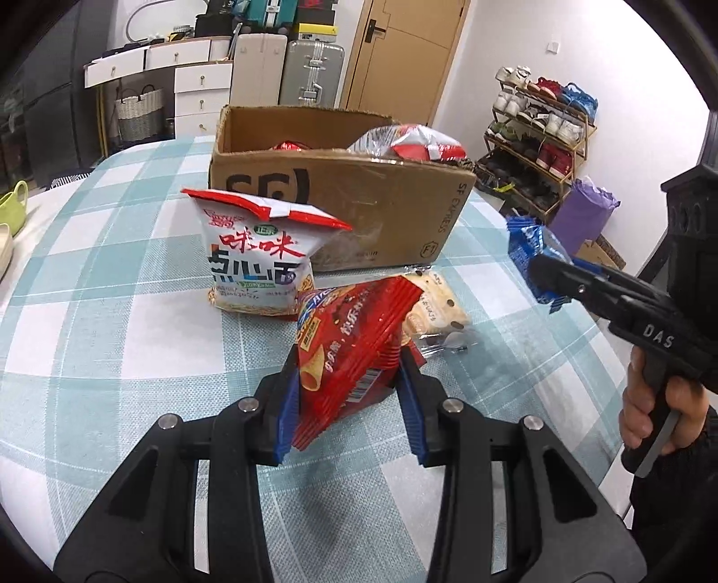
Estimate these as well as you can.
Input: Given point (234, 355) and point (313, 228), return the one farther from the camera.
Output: point (234, 355)
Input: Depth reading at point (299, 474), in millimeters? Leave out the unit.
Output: 125
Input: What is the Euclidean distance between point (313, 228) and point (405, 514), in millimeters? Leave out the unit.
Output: 173
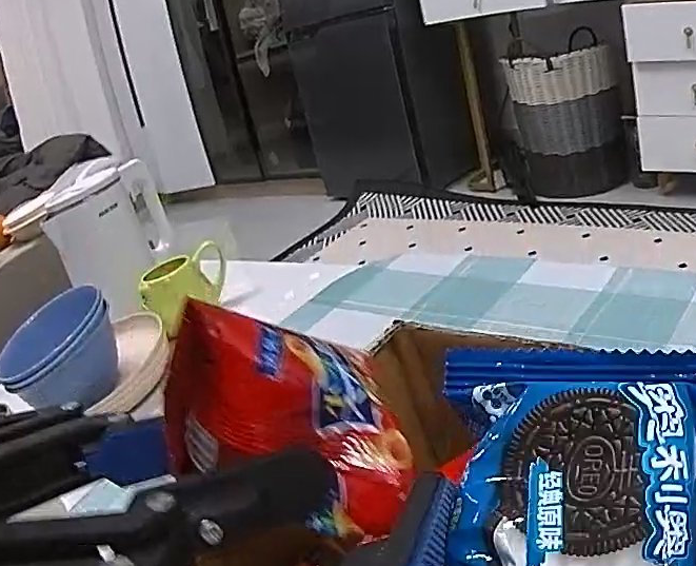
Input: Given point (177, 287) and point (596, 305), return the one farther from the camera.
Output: point (177, 287)
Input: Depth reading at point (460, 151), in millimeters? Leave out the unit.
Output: 2176
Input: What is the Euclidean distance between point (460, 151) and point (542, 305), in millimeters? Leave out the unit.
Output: 1769
